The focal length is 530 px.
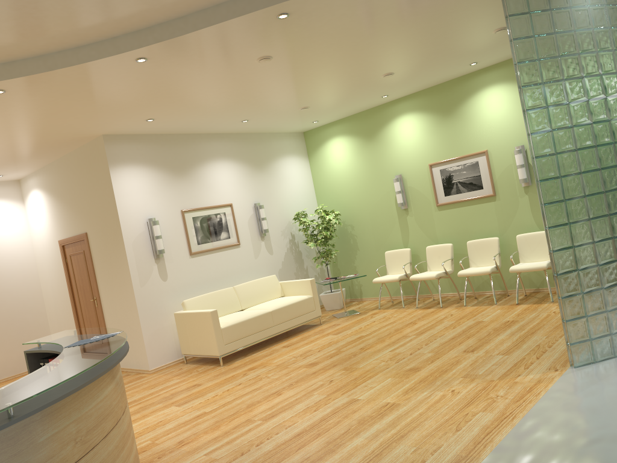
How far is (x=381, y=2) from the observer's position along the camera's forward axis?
4550mm

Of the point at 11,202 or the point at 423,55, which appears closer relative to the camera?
the point at 423,55

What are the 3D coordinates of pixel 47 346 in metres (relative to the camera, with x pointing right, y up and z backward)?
(-2.02, -0.89, -4.14)

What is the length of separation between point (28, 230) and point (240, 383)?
5713 mm

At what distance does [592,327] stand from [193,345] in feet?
16.2

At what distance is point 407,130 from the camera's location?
28.9 feet

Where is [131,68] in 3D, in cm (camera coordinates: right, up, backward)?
(-164, 151, -496)

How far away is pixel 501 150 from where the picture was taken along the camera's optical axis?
7819 millimetres

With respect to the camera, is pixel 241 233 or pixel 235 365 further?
pixel 241 233

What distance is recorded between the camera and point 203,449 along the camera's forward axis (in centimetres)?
431

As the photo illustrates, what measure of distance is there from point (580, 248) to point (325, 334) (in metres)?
4.03

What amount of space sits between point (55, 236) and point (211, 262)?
2.71 meters

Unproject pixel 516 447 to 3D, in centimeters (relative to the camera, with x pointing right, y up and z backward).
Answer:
(131, -135, -336)

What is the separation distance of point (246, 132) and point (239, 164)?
590 mm

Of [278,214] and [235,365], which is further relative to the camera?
[278,214]

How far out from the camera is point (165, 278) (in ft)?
25.4

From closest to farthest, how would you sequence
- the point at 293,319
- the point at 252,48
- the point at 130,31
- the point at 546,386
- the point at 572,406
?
the point at 572,406 → the point at 546,386 → the point at 130,31 → the point at 252,48 → the point at 293,319

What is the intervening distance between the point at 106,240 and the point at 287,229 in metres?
3.22

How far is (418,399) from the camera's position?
4483 mm

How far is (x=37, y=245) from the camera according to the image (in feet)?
30.7

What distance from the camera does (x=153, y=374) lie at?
732cm

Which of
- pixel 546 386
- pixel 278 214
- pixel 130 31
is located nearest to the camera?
pixel 546 386

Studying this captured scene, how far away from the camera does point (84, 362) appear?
9.28ft
